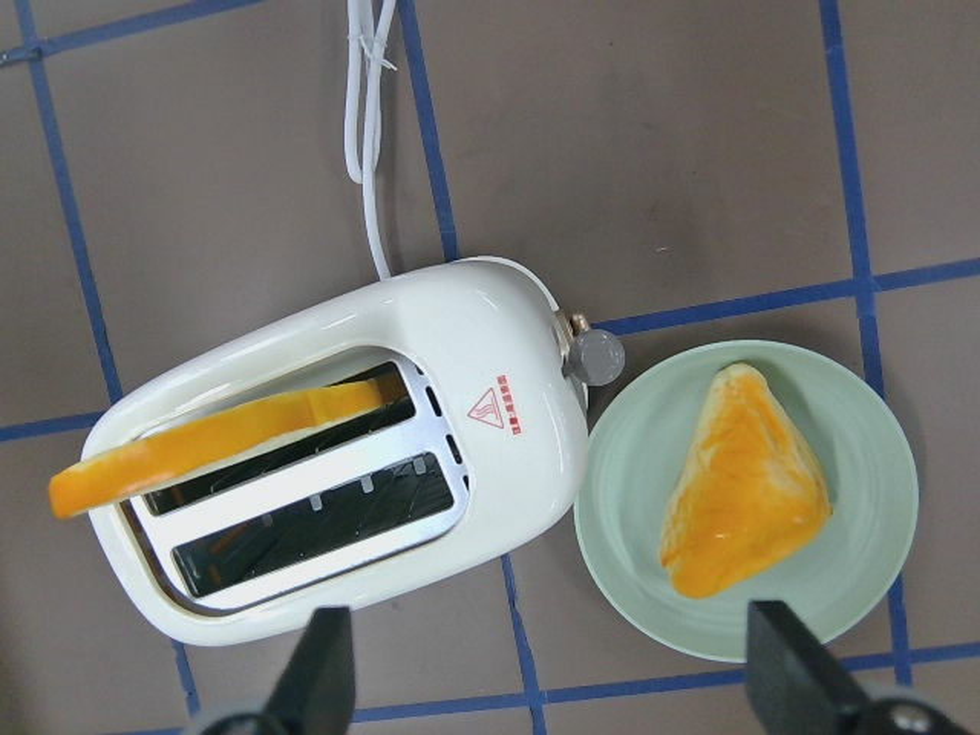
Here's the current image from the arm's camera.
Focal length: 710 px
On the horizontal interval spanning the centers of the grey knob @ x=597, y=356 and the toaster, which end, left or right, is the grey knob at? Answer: right
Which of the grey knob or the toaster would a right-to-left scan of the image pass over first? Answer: the grey knob
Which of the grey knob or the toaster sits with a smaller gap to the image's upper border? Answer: the grey knob
